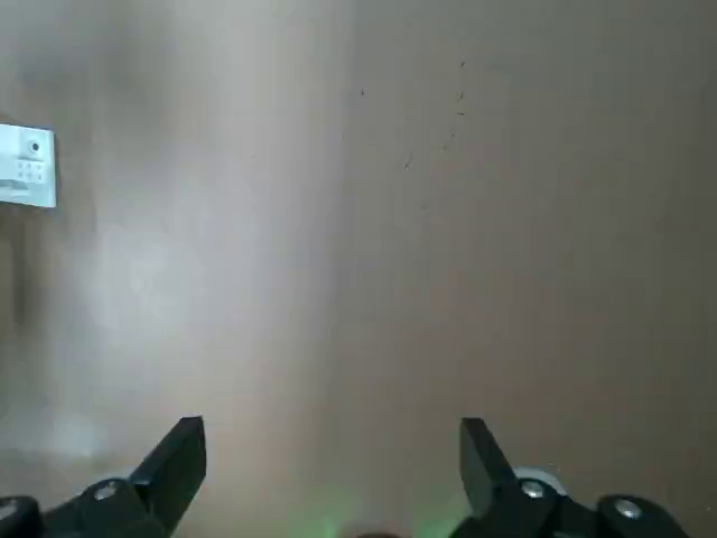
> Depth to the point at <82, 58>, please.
Roughly 53.3 cm.
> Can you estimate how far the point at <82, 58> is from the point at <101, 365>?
About 41.0 cm, straight-line.
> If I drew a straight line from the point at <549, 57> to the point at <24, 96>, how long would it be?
It's about 65.0 cm.
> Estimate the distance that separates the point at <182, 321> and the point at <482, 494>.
That's roughly 55.8 cm.
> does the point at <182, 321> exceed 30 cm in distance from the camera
yes
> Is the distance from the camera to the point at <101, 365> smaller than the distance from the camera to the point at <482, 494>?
no
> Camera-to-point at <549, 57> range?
Around 50.2 cm.
